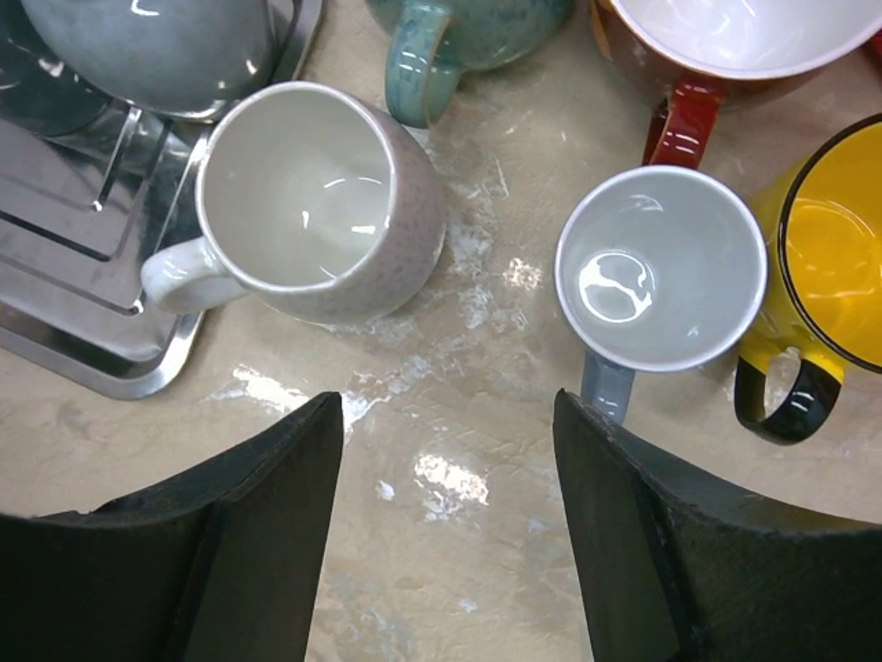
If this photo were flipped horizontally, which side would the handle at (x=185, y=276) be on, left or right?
Right

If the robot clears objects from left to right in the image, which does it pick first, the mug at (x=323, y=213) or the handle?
The handle

